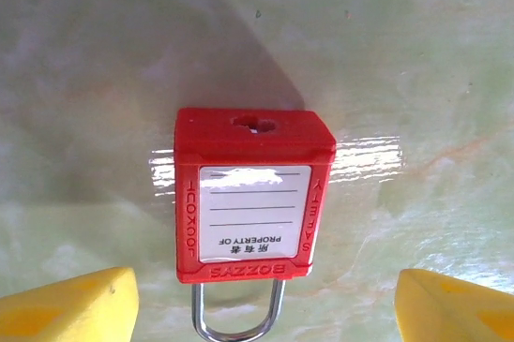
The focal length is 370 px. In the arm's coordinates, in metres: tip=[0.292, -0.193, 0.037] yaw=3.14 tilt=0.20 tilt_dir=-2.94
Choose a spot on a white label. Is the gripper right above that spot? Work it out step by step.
White label: at (254, 210)
Going straight down, the gripper lands at: (262, 251)
Error right in the picture ≈ -0.002 m
Error up in the picture ≈ 0.015 m
Picture right, in the arm's axes = (cos(yaw), sin(yaw)) = (cos(3.14), sin(3.14)) = (-1.000, 0.002)
Picture up, in the arm's axes = (-sin(yaw), cos(yaw)) = (-0.002, -1.000)
Move = error right × picture right + error up × picture up = -0.002 × (-1.000, 0.002) + 0.015 × (-0.002, -1.000) = (0.002, -0.015) m
New position = tip + move = (0.292, -0.193) + (0.002, -0.015) = (0.294, -0.208) m
Distance to move = √(0.002² + (-0.015)²) = 0.015 m
Lined up (within 0.02 m)? 0.015 < 0.02, so yes
